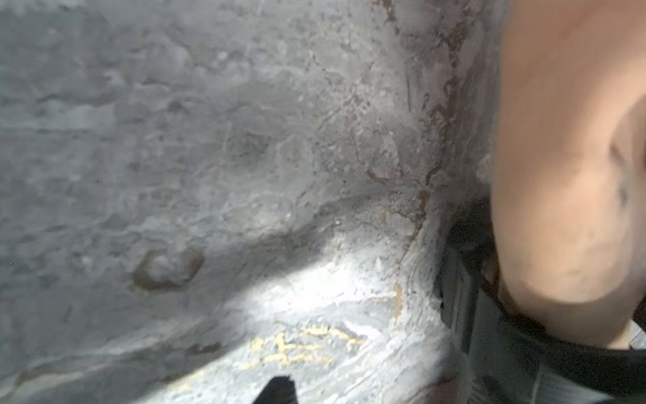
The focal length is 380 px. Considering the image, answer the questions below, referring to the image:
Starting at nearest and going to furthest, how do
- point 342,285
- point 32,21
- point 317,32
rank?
point 32,21 < point 317,32 < point 342,285

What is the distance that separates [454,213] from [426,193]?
0.68 inches

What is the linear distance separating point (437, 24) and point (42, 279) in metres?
0.11

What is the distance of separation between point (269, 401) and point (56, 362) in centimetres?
4.5

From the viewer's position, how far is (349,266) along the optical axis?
0.12 metres

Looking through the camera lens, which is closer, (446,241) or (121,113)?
(121,113)

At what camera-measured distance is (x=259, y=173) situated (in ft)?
0.32

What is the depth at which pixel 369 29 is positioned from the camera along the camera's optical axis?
0.10 meters

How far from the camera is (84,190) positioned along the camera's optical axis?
0.277 ft

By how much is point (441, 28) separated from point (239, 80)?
0.06m

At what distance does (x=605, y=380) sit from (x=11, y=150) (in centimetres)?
14.5

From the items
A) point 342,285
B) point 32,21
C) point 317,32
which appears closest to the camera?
point 32,21

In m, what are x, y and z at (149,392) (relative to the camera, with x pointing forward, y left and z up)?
(0.104, 0.041, -0.043)

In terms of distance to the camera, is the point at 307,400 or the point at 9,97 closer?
the point at 9,97

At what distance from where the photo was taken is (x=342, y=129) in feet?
0.34

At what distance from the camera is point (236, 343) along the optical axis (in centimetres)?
11.1

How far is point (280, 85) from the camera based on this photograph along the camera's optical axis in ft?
0.31

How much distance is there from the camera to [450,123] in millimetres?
120

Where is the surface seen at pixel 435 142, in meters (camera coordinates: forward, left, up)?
(0.120, -0.037, 0.018)

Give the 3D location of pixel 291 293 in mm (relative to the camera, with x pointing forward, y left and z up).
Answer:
(114, 8, -24)

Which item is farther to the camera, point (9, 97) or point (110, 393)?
point (110, 393)

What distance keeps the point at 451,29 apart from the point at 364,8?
3.1 centimetres

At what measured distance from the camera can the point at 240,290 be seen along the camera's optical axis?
0.349 ft
